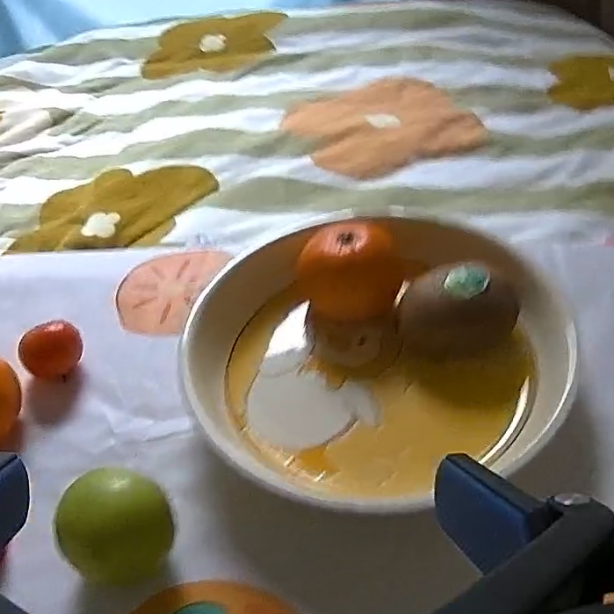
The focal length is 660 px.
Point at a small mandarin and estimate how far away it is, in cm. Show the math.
Pixel: (51, 347)
Endpoints: (50, 321), (50, 382)
Size in pixels = 382 − 321 = 61 px
Physical size ≈ 3.5 cm
Distance = focal length × physical size ÷ size in pixels = 660 × 3.5 ÷ 61 = 37.9 cm
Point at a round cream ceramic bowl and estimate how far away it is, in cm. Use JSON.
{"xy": [559, 371], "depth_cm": 28.2}
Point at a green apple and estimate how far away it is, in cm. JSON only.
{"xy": [115, 537], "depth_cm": 25.0}
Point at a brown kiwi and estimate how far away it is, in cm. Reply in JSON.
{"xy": [460, 308], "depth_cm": 31.0}
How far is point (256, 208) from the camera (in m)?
0.778
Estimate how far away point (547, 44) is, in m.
1.006
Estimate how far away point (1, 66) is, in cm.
136.5
